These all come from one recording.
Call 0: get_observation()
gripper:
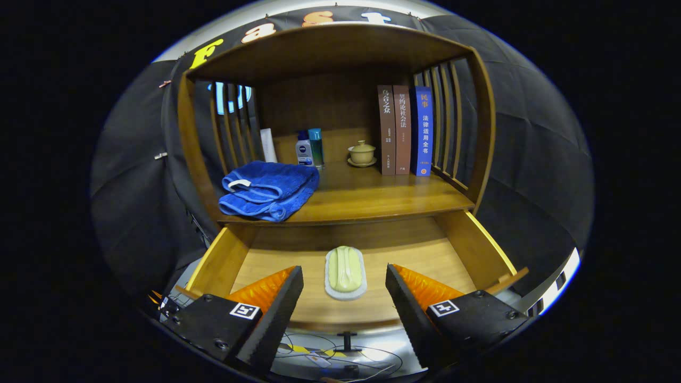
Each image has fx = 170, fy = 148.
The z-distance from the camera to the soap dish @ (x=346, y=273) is 271 mm.
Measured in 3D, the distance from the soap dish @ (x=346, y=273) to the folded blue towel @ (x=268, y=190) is 220 mm.
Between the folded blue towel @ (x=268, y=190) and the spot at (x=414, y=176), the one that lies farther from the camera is the spot at (x=414, y=176).
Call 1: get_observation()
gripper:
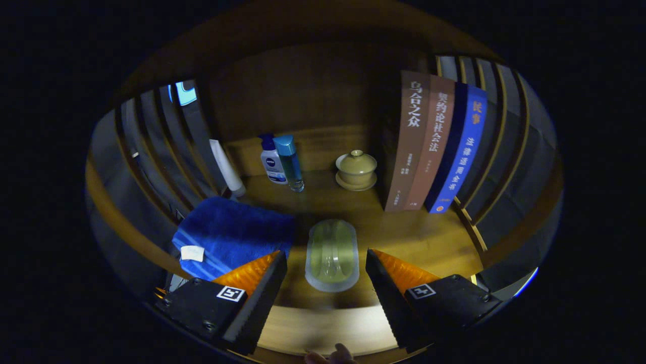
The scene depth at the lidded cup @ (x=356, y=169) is 301 mm.
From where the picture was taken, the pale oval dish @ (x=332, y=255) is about 188 mm away.
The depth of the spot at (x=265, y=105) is 298 mm.
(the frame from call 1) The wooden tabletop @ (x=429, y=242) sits 222 mm from the camera.
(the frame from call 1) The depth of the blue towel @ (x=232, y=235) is 204 mm.
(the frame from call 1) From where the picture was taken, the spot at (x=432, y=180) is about 223 mm away.
